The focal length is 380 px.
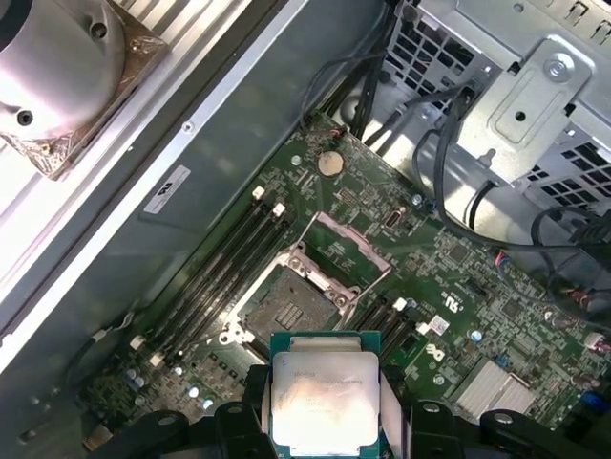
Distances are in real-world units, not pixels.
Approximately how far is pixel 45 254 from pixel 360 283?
0.210 metres

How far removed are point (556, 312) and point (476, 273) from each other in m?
0.067

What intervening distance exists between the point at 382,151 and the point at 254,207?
0.117 m

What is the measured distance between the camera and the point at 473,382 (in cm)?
28.1

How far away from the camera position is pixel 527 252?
0.999ft

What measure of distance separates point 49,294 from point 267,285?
0.163 m

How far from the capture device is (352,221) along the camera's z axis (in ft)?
0.988

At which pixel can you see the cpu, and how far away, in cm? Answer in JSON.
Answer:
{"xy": [324, 400], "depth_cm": 15.1}

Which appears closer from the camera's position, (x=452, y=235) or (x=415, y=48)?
(x=415, y=48)

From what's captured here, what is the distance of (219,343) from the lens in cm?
29.9

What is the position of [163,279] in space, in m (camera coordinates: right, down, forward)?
(-0.111, 0.037, 0.301)

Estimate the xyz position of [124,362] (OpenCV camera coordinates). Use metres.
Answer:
(-0.143, 0.103, 0.301)

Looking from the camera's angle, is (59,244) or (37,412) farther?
(37,412)

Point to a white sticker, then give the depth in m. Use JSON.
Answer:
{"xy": [169, 189], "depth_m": 0.198}

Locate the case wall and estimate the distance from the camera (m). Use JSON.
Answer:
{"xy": [240, 154], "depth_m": 0.249}

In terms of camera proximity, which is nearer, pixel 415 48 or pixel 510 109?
pixel 510 109

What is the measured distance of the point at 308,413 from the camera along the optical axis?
5.95 inches

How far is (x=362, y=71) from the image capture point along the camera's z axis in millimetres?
321

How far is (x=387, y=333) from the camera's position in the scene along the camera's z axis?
0.289 m

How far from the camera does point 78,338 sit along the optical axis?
0.777 feet
